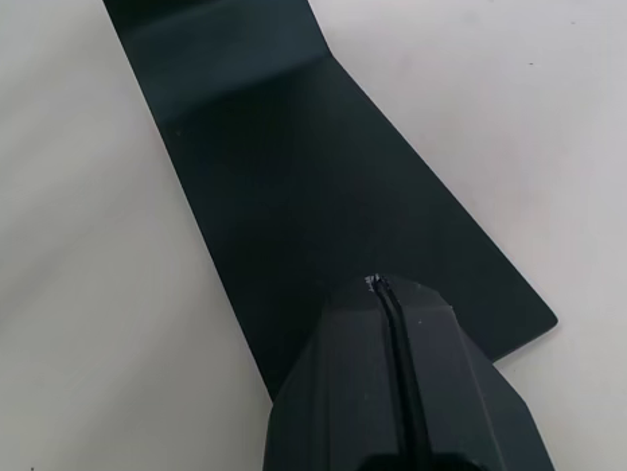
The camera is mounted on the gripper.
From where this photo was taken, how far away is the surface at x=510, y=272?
0.105 m
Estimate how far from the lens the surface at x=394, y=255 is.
0.108 m
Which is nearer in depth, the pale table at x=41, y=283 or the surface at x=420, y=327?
The surface at x=420, y=327
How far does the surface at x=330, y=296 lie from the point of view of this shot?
0.092 m
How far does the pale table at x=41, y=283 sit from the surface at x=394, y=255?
0.080 m
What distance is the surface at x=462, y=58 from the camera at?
0.149 m
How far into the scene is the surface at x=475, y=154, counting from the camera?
0.130 m
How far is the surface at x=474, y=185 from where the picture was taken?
0.125 m
